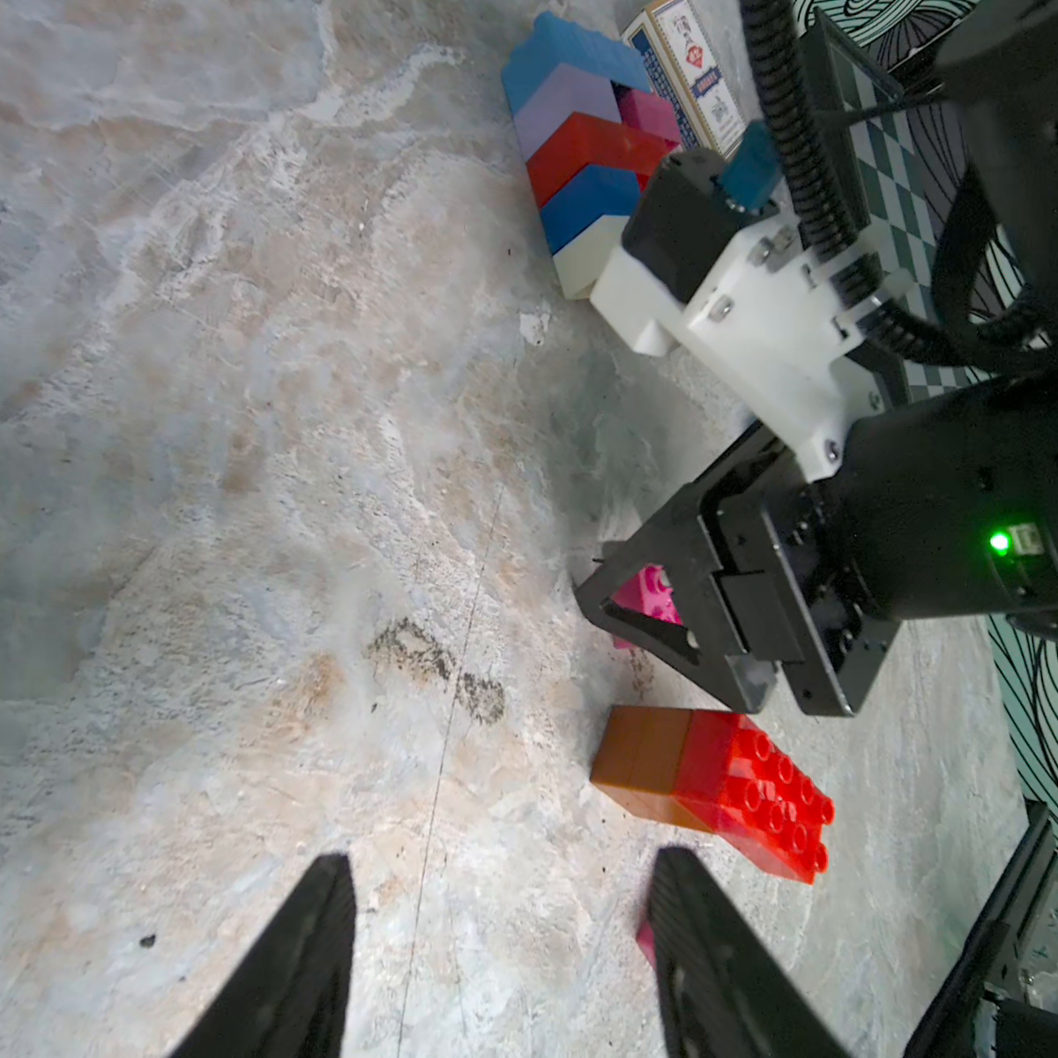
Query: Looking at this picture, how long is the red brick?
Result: 6.6 cm
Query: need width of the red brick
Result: 3.5 cm
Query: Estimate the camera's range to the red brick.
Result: 19.4 cm
